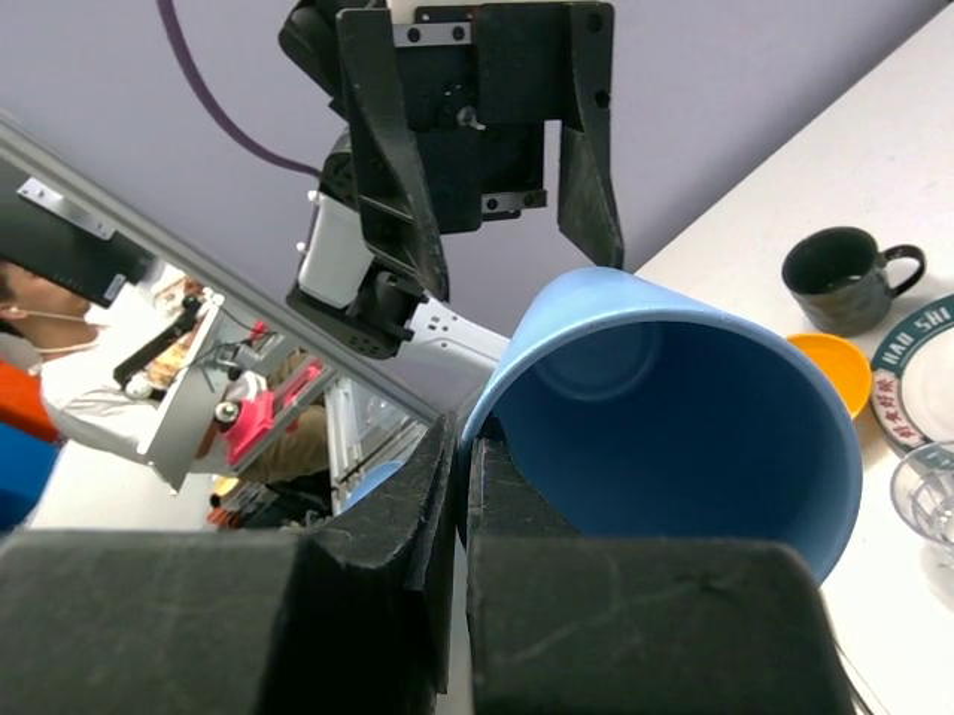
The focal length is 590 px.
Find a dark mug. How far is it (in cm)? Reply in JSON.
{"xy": [816, 282], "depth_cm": 65.4}
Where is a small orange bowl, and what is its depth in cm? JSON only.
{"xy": [836, 356], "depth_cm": 59.5}
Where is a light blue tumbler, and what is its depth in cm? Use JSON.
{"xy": [658, 413], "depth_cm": 21.2}
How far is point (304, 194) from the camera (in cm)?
73.5
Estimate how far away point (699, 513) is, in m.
0.170
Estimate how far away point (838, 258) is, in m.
0.634
